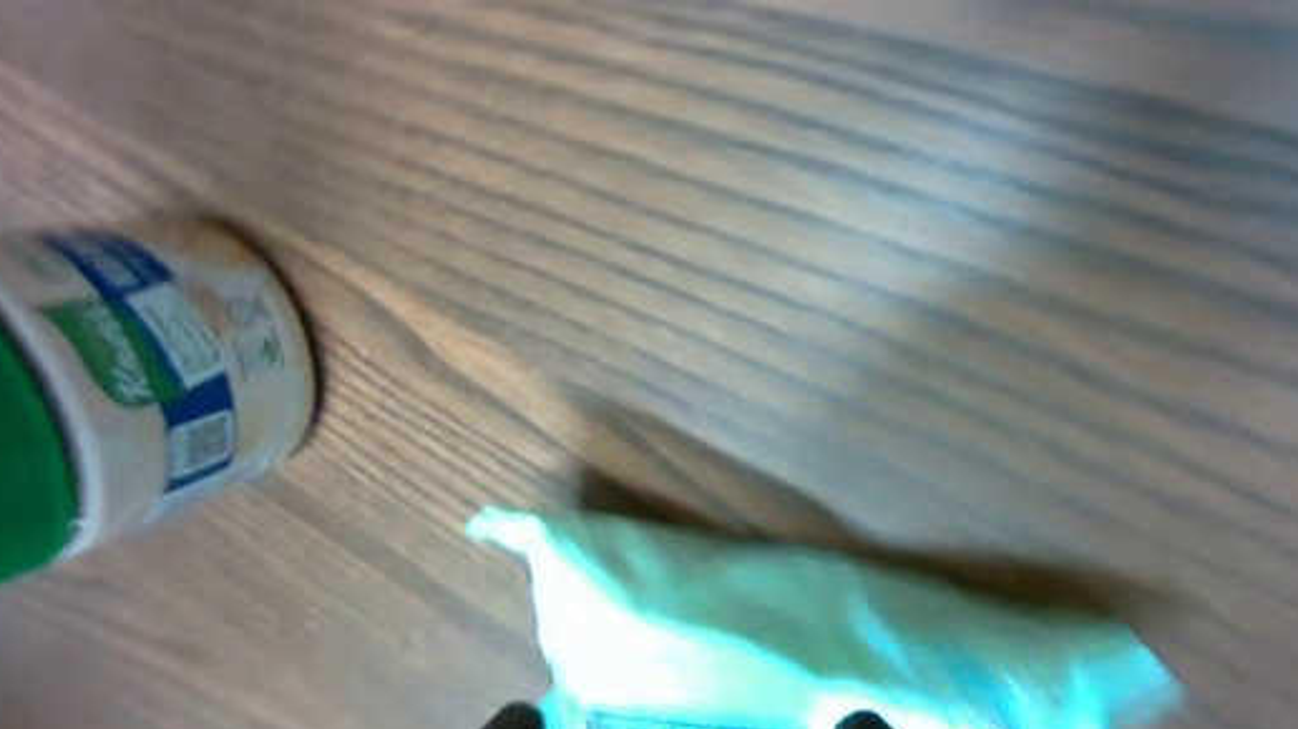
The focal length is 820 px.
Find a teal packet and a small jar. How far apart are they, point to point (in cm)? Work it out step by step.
Teal packet: pixel (720, 642), depth ≈ 15.5 cm
Small jar: pixel (111, 373), depth ≈ 15.6 cm
Offset in the image plane ≈ 12.8 cm
Depth offset = 15.6 - 15.5 = 0.1 cm
Total distance = √(offset in the image plane² + depth offset²) = √(12.8² + 0.1²) = 12.8 cm
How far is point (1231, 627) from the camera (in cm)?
13.9
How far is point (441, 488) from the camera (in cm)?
20.3
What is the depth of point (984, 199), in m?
0.131
